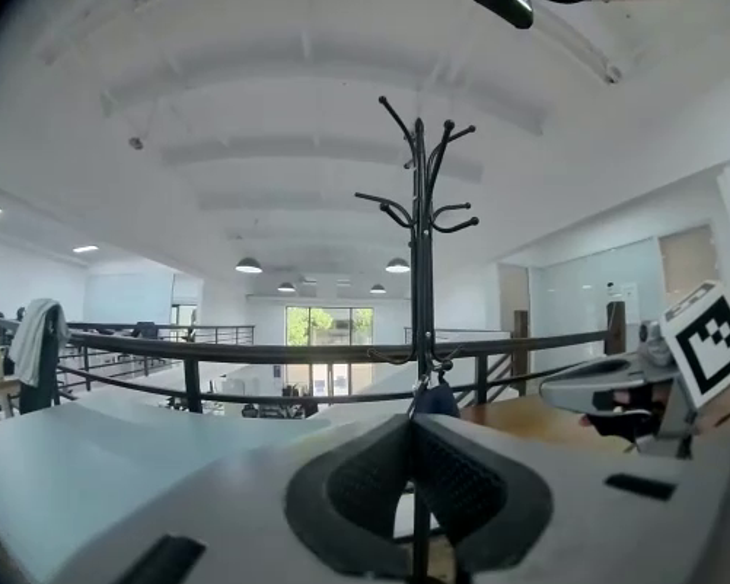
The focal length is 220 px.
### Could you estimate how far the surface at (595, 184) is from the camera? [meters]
It's about 1.654 m away.

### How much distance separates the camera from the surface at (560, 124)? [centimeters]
The surface at (560, 124) sits about 185.7 cm away.

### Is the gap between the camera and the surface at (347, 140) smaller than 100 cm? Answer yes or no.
no

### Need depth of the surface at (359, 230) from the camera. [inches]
It's about 221.4 in away.

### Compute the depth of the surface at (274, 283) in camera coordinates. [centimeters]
The camera is 686.0 cm from the surface at (274, 283).

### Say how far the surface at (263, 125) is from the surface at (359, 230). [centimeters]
Approximately 327.2 cm.

